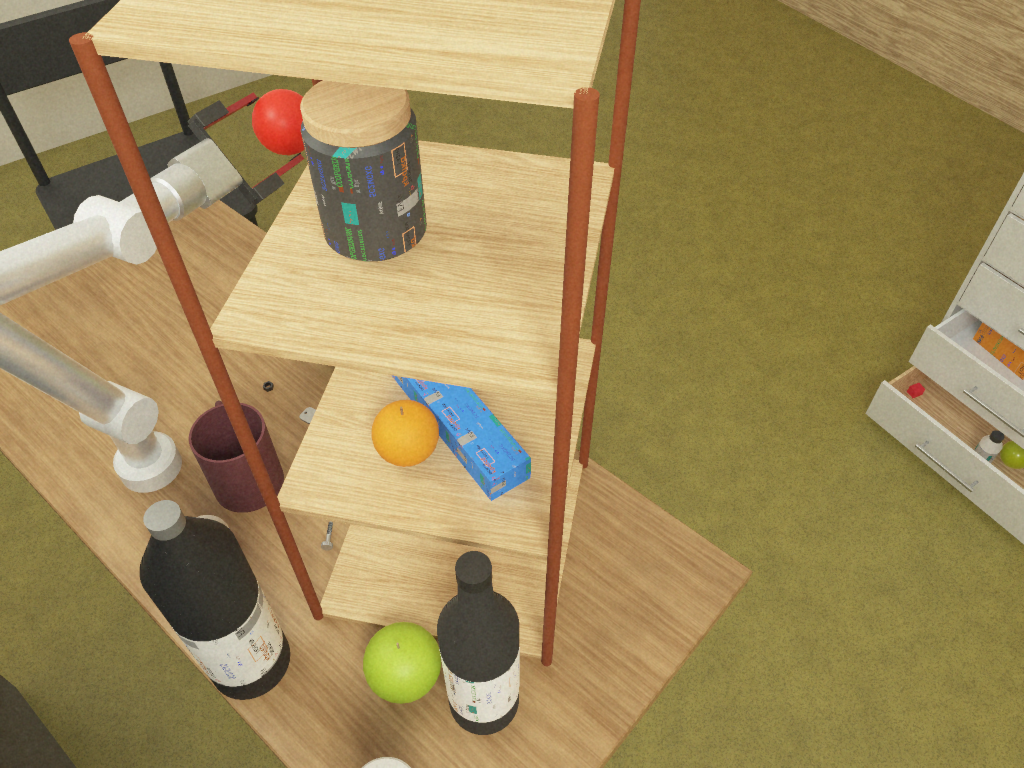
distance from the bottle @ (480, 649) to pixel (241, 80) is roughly 305.7 cm
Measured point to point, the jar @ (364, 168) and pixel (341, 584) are 56.6 cm apart.
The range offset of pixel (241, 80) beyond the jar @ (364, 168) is 267.2 cm.
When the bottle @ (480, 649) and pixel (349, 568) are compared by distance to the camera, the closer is the bottle @ (480, 649).
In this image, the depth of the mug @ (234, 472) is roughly 101.1 cm.
